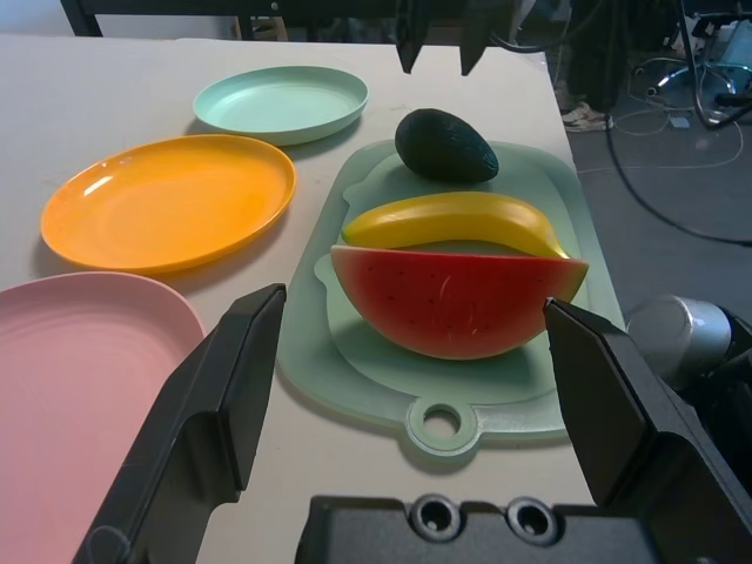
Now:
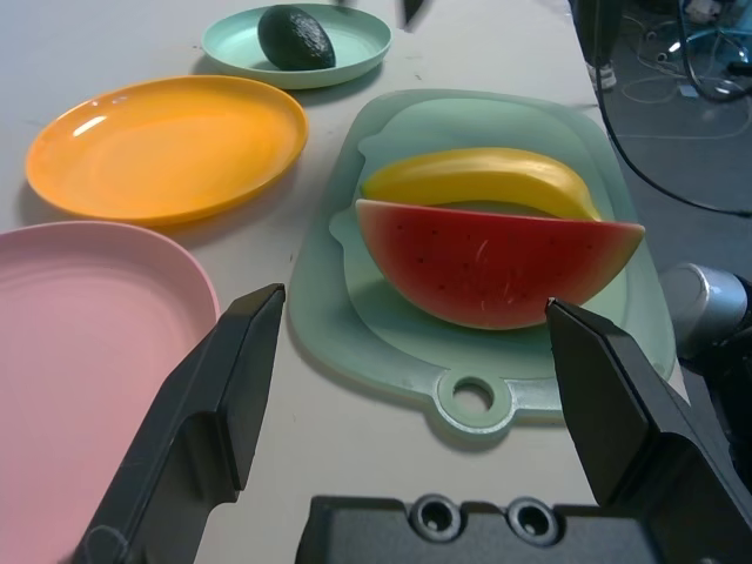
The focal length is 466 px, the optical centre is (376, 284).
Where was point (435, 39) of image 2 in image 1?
[417, 91]
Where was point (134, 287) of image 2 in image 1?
[135, 331]
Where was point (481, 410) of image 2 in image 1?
[449, 435]
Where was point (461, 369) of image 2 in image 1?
[431, 397]
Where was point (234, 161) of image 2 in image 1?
[229, 212]
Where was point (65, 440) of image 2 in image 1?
[68, 473]
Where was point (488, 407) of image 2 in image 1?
[455, 431]
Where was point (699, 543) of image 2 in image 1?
on the gripper
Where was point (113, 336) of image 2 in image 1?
[115, 376]
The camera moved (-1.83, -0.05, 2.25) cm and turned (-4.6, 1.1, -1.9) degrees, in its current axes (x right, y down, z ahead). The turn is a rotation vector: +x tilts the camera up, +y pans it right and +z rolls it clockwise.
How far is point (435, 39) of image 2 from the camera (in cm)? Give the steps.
Match in image 1: (417, 91)
Lens distortion: small
Without the rotation = (417, 91) rotated by (4.6, -1.1, 1.9) degrees = (417, 47)
Parallax in x = 417 - 435 = -18 px
Pixels from centre = 417 - 376 = 41 px
Depth = (focal length × move right - pixels from centre × move ahead) / parallax = (466 × (-1.83) - 41 × 2.25) / (-18) = (-852.78 - 92.25) / (-18) = -945.03 / (-18) = 52.5 cm
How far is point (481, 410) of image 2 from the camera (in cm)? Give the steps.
Match in image 1: (449, 435)
Lens distortion: small
Without the rotation = (449, 435) rotated by (4.6, -1.1, 1.9) degrees = (434, 396)
Parallax in x = 434 - 481 = -47 px
Pixels from centre = 434 - 376 = 58 px
Depth = (focal length × move right - pixels from centre × move ahead) / parallax = (466 × (-1.83) - 58 × 2.25) / (-47) = (-852.78 - 130.5) / (-47) = -983.28 / (-47) = 20.9 cm
